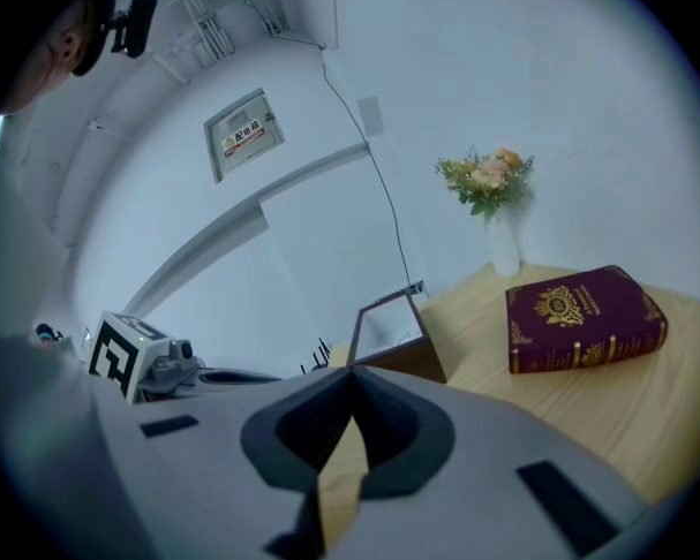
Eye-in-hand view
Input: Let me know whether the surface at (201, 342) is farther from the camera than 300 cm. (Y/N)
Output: N
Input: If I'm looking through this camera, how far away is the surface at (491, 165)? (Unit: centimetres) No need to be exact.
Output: 28 cm
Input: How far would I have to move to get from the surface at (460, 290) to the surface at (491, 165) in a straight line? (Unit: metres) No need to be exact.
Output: 0.32 m
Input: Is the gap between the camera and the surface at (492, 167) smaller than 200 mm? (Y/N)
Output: N
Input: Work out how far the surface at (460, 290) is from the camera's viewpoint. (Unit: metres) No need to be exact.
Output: 0.43 m
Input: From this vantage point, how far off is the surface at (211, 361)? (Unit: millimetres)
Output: 1117 mm
